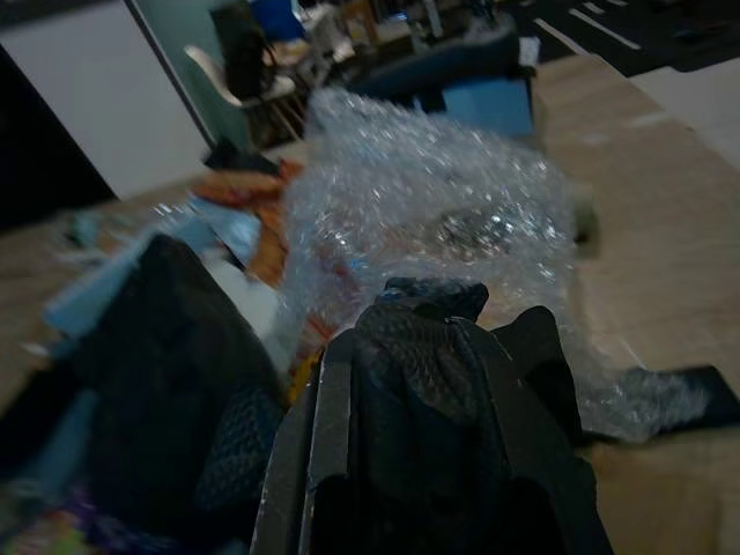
From the viewpoint of this photo, the black fabric scrap seen at (429, 347) is 8.8 cm away.
From the viewpoint of this photo, point (661, 334) is 20.7 cm away.
From the viewpoint of this photo, point (75, 251) is 53.1 cm away.
From the viewpoint of this photo, point (460, 72) is 37.6 cm away.
From the viewpoint of this photo, point (451, 456) is 7.1 cm away.
From the viewpoint of this photo, point (26, 355) is 39.6 cm away.
